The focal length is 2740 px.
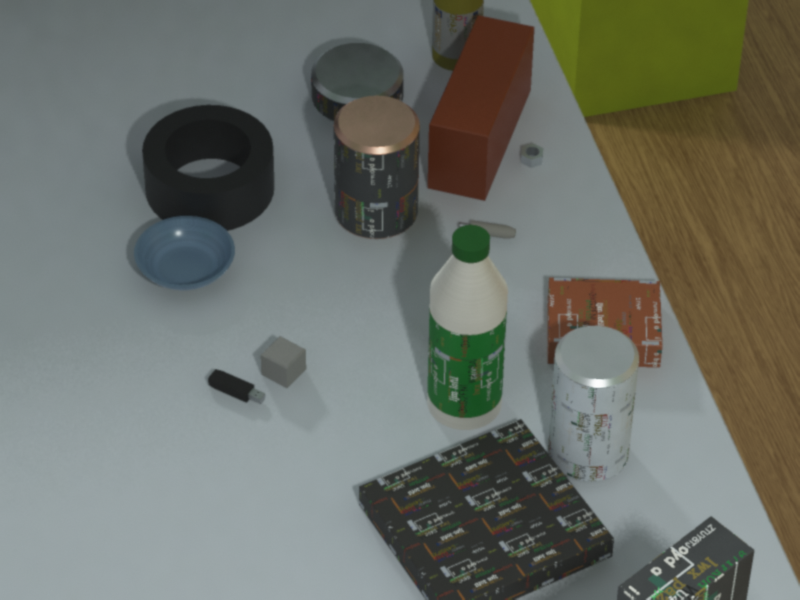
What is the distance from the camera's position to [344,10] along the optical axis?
8.625 feet

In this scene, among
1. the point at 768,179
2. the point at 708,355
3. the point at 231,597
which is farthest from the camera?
the point at 768,179

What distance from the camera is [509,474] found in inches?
86.36

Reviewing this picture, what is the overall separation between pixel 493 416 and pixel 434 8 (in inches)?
18.03

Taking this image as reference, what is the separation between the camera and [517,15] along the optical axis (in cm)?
262.6

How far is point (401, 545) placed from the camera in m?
2.142

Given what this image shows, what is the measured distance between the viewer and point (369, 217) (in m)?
2.388

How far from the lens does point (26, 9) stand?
2.625 meters

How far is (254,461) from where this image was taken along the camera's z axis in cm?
223.2

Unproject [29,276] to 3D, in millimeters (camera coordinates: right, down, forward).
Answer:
(-321, -20, 2376)

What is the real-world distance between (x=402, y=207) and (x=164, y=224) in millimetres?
208

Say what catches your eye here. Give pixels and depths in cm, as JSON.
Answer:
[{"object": "box", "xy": [486, 519], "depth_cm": 216.1}]

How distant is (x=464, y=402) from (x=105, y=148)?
466 millimetres

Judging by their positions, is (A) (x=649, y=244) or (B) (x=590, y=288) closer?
(B) (x=590, y=288)

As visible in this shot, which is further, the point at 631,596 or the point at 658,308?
the point at 658,308

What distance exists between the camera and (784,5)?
3877 millimetres

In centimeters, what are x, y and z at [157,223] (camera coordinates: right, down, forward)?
(-21.1, -6.7, 239.2)

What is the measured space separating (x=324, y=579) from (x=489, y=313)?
0.246 meters
